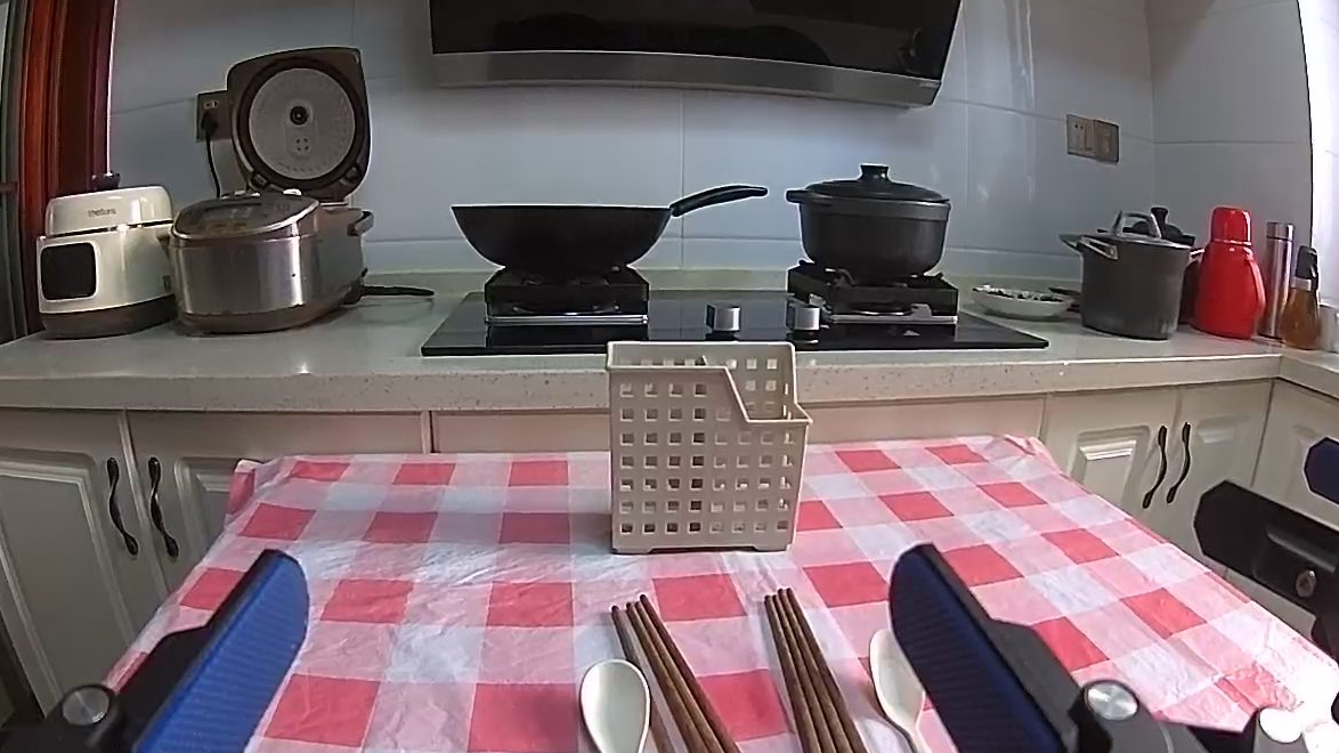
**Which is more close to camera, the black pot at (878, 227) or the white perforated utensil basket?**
The white perforated utensil basket.

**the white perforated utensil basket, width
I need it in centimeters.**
Approx. 13.9cm.

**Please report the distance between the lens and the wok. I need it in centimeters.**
Approx. 87.5cm.

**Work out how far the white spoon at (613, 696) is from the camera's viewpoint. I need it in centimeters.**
Approx. 34.4cm.

